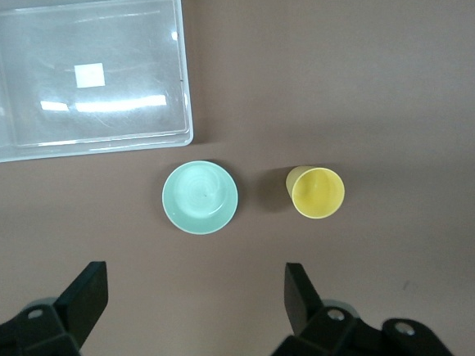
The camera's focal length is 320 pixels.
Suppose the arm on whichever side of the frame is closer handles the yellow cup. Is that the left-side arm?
no

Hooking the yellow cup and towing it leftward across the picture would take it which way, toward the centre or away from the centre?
toward the centre

